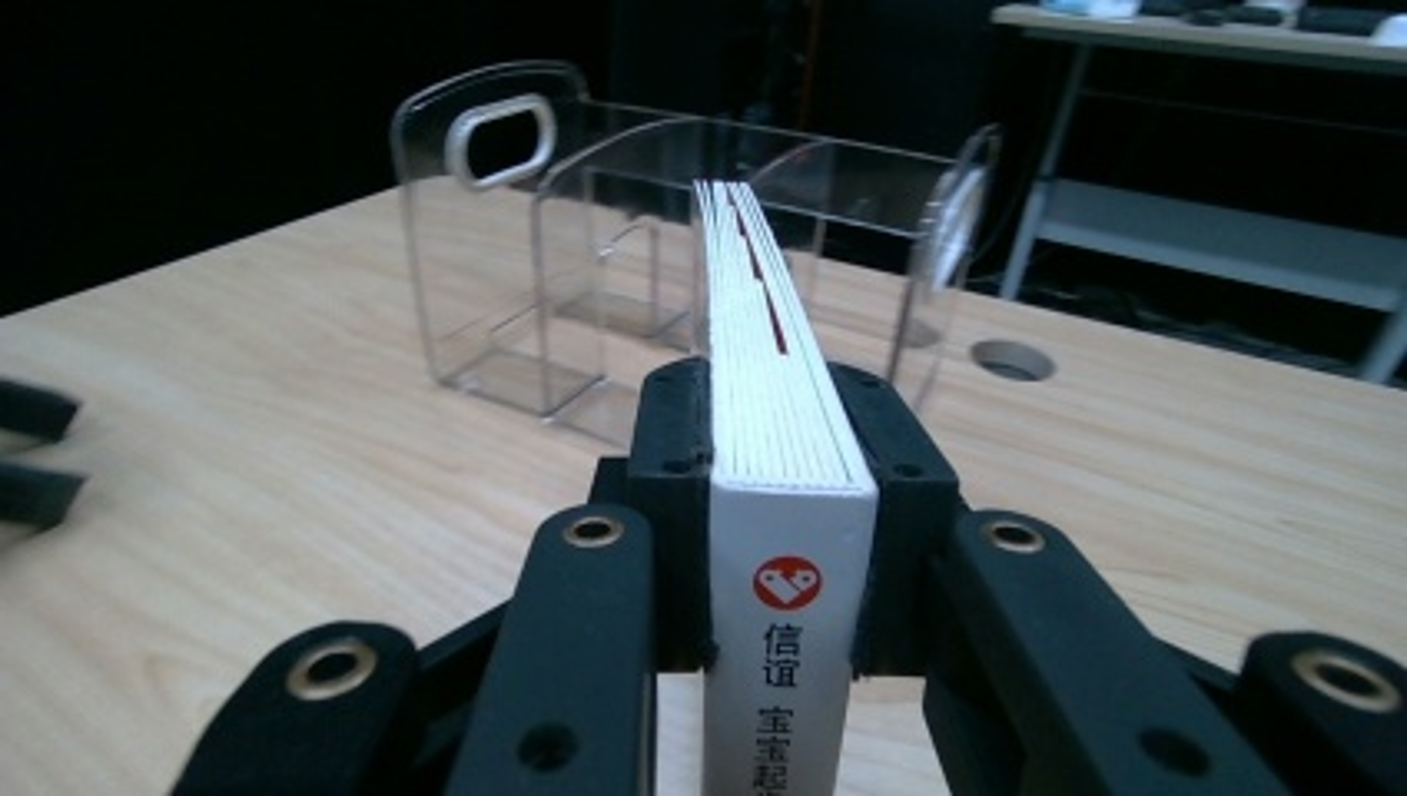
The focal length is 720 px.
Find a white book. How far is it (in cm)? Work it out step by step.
Location: (794, 495)
Edges: (711, 489), (874, 487)
Apparent size = √((874 − 711)² + (489 − 487)²) = 163 px
Actual size ≈ 1.7 cm
Distance from the camera = focal length × actual size ÷ apparent size = 720 × 1.7 ÷ 163 = 7.5 cm
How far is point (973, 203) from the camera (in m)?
0.302
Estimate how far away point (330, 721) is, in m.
0.052
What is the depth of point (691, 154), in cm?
40.1
